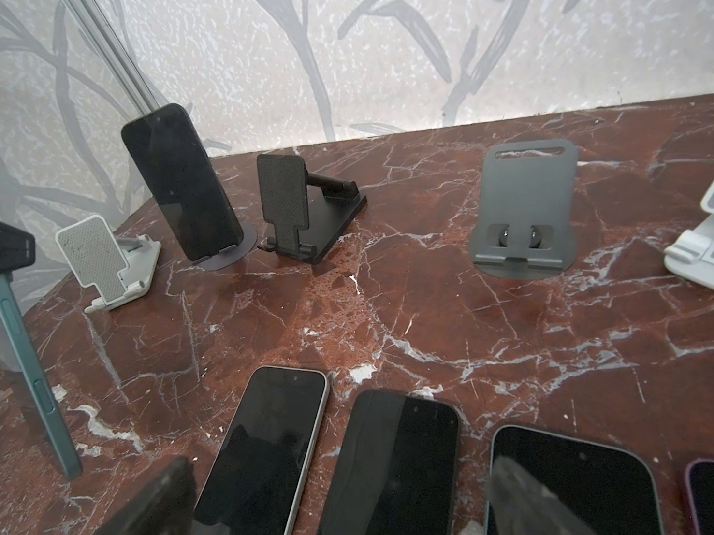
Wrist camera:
(1) A person stands in front of the camera, facing it. Which of their hands, right or left, is farther from the round-based stand seen at column 241, row 251?
Solution: left
(2) For the round-based stand seen at column 241, row 251 to be deleted by the crop, which half of the frame should be trimmed off, right or left?
Solution: left
